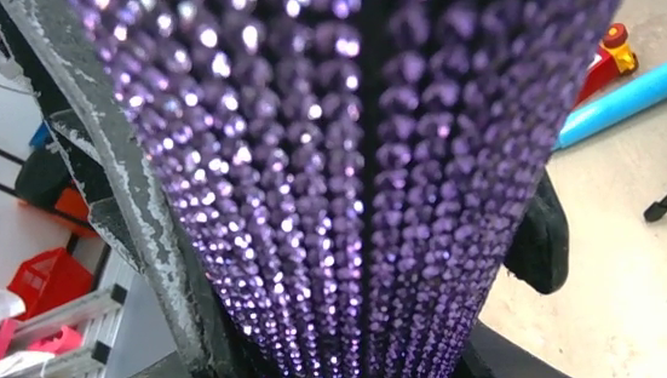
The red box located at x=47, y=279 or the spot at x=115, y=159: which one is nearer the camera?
The spot at x=115, y=159, I think.

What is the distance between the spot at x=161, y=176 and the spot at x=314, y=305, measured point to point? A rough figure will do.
Around 0.02 m.

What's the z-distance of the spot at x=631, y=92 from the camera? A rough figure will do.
It's 0.56 m away.

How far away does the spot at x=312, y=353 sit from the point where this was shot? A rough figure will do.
Roughly 0.07 m.

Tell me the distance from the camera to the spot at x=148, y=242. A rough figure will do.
Depth: 0.06 m.

